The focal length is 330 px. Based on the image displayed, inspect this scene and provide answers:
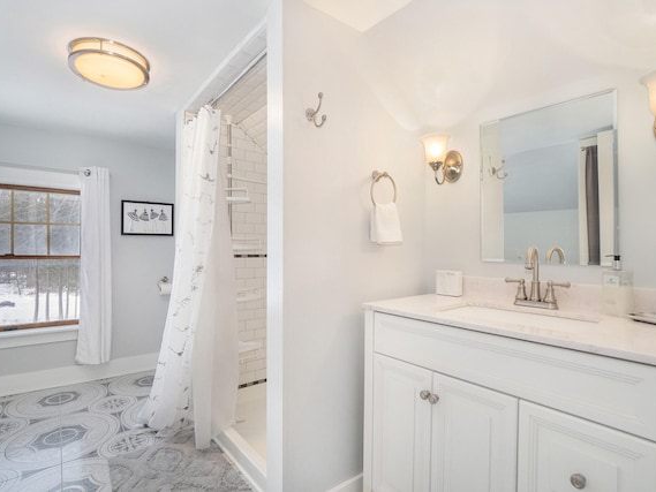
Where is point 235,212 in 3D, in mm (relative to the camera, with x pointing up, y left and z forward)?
(277, 769, 2765)

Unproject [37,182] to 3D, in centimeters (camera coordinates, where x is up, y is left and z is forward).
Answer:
(59, 269, 304)

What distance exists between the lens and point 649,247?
132 centimetres

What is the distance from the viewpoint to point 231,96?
2.35 meters

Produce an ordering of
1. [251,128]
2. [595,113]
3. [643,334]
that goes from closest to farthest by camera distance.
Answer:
[643,334] → [595,113] → [251,128]

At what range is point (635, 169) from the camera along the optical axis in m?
1.35

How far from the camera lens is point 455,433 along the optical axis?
1229mm

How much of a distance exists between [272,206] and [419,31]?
1.12 m

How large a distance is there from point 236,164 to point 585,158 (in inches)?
91.1

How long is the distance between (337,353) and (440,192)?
1.13m

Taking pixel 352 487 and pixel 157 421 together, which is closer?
pixel 352 487

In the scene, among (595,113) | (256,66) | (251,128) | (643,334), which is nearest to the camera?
(643,334)

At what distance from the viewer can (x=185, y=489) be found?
1.72m

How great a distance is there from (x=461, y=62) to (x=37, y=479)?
3123 mm

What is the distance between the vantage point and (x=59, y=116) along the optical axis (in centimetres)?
274

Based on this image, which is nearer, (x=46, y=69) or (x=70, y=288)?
(x=46, y=69)

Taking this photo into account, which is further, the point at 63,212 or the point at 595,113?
the point at 63,212

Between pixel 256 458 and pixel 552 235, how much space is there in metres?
1.91

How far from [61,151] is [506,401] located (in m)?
3.95

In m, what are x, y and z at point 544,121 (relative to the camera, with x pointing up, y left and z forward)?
(0.59, -1.02, 1.60)

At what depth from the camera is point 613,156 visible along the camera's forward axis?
4.61 ft

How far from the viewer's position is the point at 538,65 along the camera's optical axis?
5.04 ft

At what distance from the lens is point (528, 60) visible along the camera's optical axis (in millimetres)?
1538
